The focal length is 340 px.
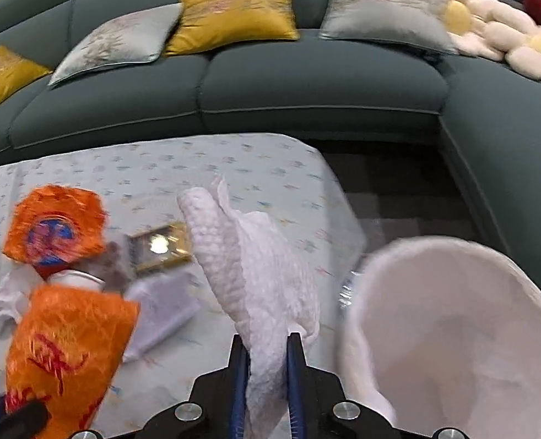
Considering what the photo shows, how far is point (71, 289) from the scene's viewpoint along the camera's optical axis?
17.9 centimetres

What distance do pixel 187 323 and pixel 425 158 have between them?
1165 mm

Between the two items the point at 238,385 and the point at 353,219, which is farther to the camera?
the point at 353,219

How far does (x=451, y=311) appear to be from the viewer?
0.384 metres

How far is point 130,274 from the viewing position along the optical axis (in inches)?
12.87

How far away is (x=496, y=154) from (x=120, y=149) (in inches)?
29.31

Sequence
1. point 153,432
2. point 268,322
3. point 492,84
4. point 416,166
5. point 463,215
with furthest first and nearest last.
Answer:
point 416,166 → point 463,215 → point 492,84 → point 268,322 → point 153,432

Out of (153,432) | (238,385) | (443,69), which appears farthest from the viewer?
(443,69)

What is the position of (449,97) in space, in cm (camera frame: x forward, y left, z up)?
(83.2, -50.1, 36.0)

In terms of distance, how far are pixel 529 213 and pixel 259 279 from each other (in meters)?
0.611

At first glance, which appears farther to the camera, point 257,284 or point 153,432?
point 257,284

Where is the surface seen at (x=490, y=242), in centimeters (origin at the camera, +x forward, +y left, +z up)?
(62.2, -46.9, -3.5)

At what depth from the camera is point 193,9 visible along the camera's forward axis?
1.052 metres

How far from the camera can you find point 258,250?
0.398ft

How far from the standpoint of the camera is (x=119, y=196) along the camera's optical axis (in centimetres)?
45.1

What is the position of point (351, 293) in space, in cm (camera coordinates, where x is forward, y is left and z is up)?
(28.7, -7.1, -6.3)

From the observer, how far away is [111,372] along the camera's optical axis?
0.524ft

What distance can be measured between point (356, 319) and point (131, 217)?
30.5cm

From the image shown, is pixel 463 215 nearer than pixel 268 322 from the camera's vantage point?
No

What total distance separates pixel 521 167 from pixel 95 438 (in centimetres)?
75.8

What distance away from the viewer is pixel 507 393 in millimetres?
293

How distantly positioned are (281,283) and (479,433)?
384mm

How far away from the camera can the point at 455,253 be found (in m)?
0.328
